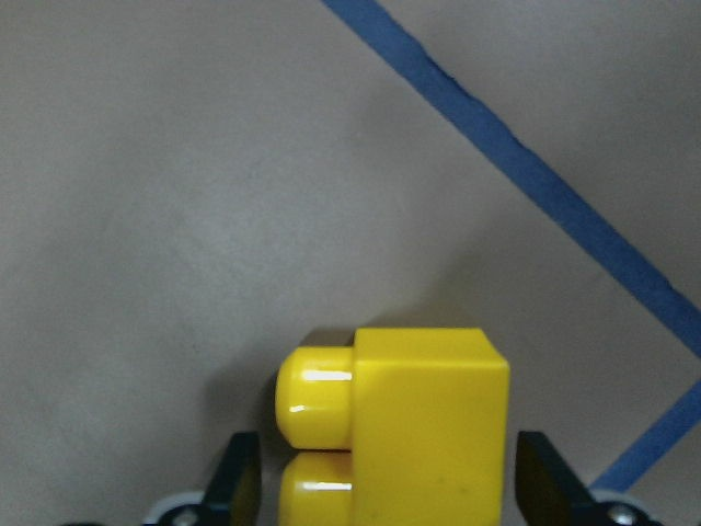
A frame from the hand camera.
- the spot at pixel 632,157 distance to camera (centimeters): 14.6
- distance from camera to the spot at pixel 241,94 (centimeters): 14.2
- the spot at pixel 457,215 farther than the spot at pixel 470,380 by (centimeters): 2.2
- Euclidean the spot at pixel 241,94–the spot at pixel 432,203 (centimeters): 6.2
